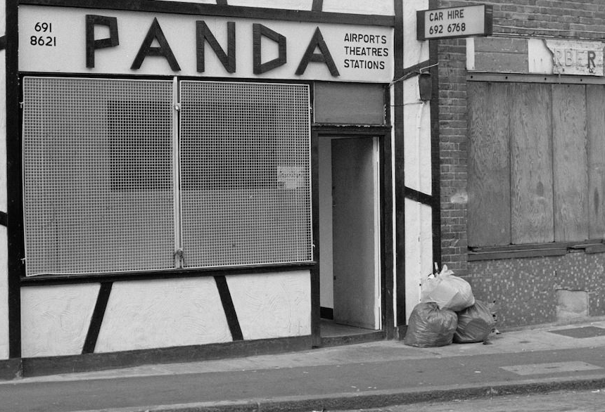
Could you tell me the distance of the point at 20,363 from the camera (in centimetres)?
949

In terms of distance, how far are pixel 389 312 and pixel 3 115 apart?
15.7 ft

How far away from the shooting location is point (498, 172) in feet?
40.5

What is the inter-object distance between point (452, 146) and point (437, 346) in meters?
2.29

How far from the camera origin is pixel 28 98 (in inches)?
376

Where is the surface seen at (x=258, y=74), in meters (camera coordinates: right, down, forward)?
(-0.46, -1.37, 10.67)

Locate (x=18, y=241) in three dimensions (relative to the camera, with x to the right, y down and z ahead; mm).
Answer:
(-2630, 330, 9511)

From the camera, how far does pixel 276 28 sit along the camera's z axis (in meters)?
10.8

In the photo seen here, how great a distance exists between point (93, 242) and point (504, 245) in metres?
5.03

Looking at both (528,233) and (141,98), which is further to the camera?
(528,233)

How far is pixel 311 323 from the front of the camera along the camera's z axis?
11.0 m

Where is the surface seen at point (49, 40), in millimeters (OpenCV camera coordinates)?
(-2379, -1558, 9612)

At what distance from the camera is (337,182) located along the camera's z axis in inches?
482

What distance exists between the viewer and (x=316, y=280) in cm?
1102

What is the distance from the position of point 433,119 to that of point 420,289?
6.31ft

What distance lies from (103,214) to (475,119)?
15.3 ft

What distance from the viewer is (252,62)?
10.6 meters

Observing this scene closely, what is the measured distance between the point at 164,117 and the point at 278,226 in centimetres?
172

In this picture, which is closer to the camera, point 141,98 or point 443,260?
point 141,98

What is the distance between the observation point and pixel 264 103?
35.3 feet
